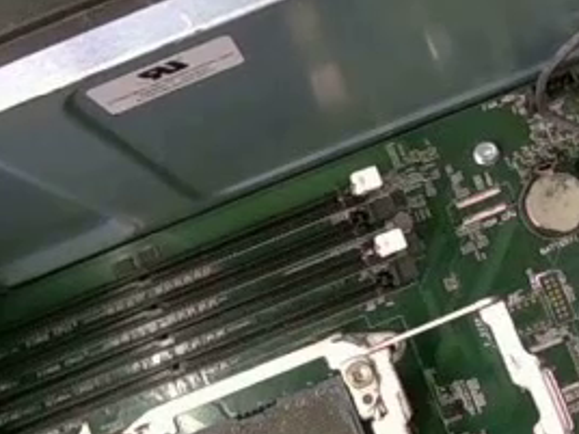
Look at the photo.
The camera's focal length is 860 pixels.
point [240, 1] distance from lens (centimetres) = 14
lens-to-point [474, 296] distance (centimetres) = 27
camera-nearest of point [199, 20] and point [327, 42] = point [199, 20]
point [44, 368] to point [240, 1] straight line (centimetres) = 18
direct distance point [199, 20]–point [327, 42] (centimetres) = 4
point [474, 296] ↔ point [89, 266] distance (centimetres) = 13
